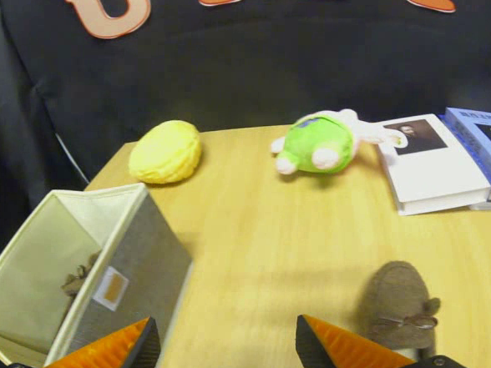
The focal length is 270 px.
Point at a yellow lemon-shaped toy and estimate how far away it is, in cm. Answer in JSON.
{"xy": [164, 158], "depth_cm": 52.0}
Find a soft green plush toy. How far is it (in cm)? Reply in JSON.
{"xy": [316, 147], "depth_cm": 41.1}
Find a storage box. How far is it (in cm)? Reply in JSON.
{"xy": [37, 325], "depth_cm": 30.5}
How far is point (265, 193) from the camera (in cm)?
49.6
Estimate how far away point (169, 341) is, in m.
0.32
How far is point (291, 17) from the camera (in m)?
0.49
